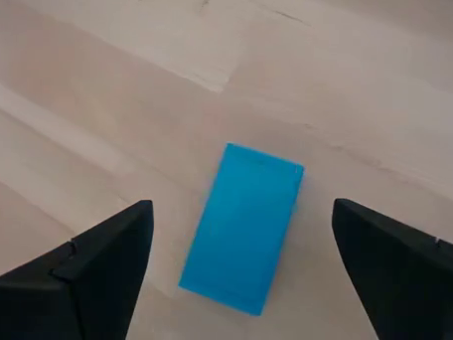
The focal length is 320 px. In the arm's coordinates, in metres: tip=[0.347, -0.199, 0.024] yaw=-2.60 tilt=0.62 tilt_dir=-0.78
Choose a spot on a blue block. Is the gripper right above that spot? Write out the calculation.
Blue block: pixel (243, 228)
Going straight down, the gripper lands at: (251, 218)
Error right in the picture ≈ -0.003 m
Error up in the picture ≈ -0.004 m
Picture right, in the arm's axes = (cos(yaw), sin(yaw)) = (cos(-2.60), sin(-2.60)) = (-0.857, -0.516)
Picture up, in the arm's axes = (-sin(yaw), cos(yaw)) = (0.516, -0.857)
Move = error right × picture right + error up × picture up = -0.003 × (-0.857, -0.516) + (-0.004) × (0.516, -0.857) = (0.001, 0.005) m
Goal = tip + move = (0.347, -0.199) + (0.001, 0.005) = (0.348, -0.194) m
Distance to move = √(0.001² + 0.005²) = 0.005 m
Lined up (within 0.02 m)? 0.005 < 0.02, so yes
